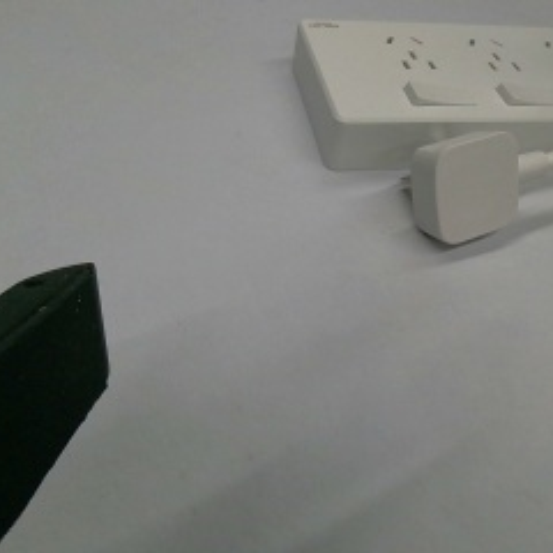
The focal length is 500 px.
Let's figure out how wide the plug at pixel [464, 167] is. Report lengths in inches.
Maybe 1.6 in.
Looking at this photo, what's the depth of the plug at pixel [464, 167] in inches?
6.8 in from the camera.
